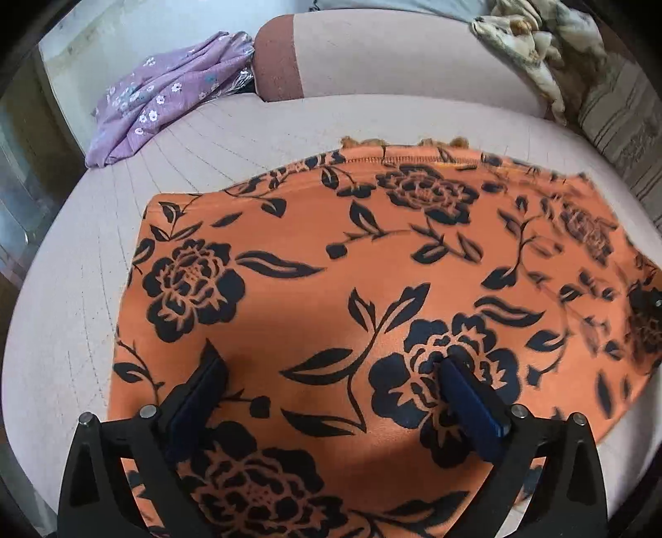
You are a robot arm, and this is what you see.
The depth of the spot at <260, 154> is 26.1 cm.
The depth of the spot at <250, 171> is 24.2 cm.
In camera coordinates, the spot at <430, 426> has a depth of 8.8 cm.
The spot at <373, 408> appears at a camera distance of 9.4 cm.
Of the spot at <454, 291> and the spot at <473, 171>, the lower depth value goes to the spot at <454, 291>.
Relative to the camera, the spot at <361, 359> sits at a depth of 10.6 cm.
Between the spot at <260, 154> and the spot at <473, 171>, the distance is 22.6 cm.
